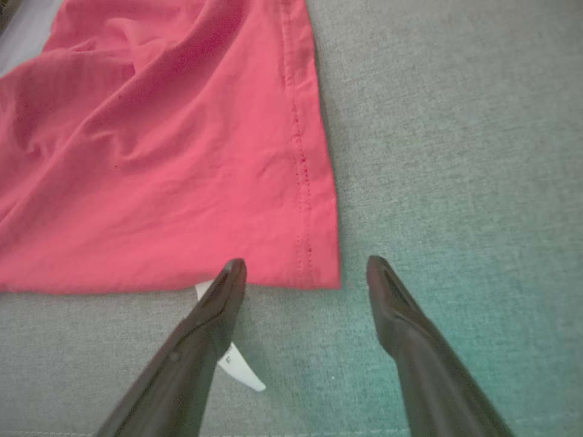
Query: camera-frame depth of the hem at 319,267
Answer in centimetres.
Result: Its depth is about 12.7 centimetres.
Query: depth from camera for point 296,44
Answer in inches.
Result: The camera is 6.6 inches from point 296,44.
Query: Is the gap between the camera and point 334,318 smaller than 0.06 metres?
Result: No
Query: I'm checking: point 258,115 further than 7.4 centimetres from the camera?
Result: Yes
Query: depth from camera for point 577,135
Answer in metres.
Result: The depth is 0.115 metres.
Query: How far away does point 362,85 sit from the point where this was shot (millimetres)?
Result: Its depth is about 156 millimetres.
